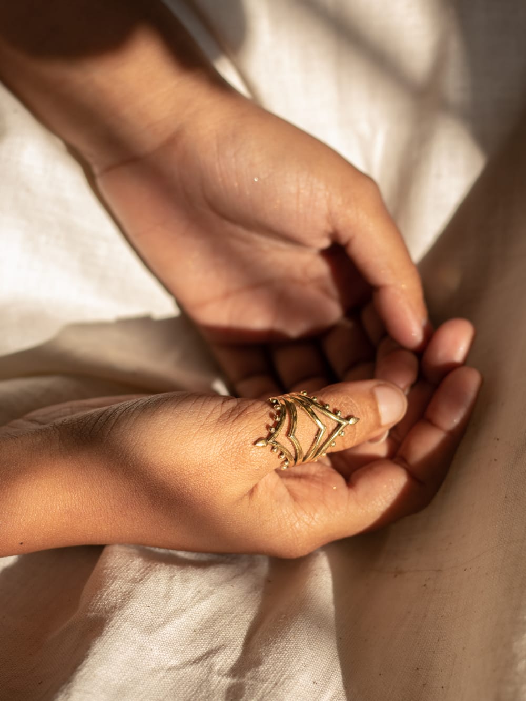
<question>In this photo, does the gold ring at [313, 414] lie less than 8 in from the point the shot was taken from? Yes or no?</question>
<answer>no</answer>
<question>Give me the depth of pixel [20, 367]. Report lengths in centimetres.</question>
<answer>Maybe 35.5 cm.</answer>
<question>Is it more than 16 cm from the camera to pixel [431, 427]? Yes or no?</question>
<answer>yes</answer>
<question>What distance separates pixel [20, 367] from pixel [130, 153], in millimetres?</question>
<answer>Looks like 102 mm.</answer>
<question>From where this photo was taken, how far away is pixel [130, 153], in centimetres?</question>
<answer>35.7 cm.</answer>
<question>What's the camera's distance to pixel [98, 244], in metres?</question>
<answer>0.370 m, roughly.</answer>
